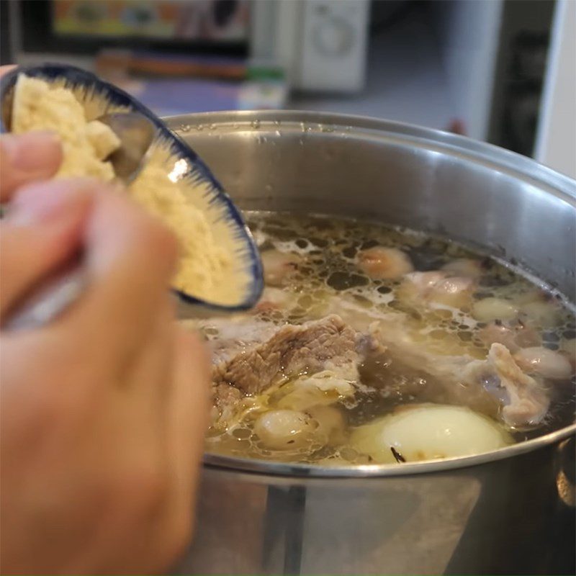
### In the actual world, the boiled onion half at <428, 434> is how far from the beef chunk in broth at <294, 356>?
0.094 m.

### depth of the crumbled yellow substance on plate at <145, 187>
0.477 m.

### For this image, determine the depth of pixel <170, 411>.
0.389 m.

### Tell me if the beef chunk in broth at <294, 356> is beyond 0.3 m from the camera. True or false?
True.

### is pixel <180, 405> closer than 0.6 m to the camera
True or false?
True.

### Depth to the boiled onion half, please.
0.596 m.

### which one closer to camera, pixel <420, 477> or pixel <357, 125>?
Pixel <420, 477>.

